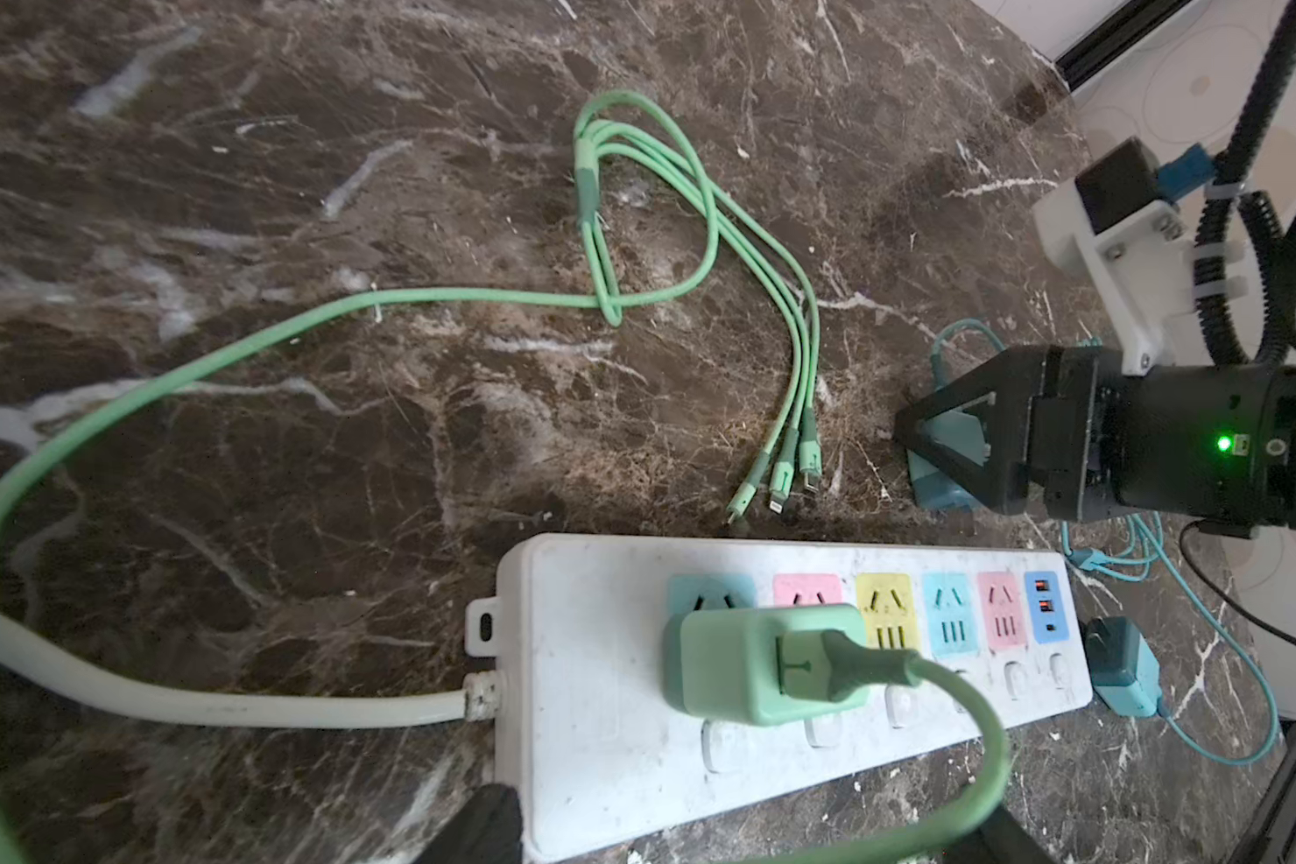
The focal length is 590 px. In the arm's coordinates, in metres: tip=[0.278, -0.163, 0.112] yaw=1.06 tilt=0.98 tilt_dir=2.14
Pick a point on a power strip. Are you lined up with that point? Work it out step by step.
Power strip: at (599, 685)
Spot straight below the gripper: (570, 777)
Error right in the image ≈ 0.006 m
Error up in the image ≈ 0.020 m
Image right, in the arm's axes = (cos(yaw), sin(yaw)) = (cos(1.06), sin(1.06)) = (0.489, 0.872)
Image up, in the arm's axes = (-sin(yaw), cos(yaw)) = (-0.872, 0.489)
Move = error right · image right + error up · image up = 0.006 · (0.489, 0.872) + 0.020 · (-0.872, 0.489) = (-0.015, 0.015) m
New position = tip + move = (0.278, -0.163) + (-0.015, 0.015) = (0.263, -0.148) m
Length of the move = √((-0.015)² + 0.015²) = 0.021 m
Lined up (within 0.02 m)? 0.021 ≥ 0.02, so no
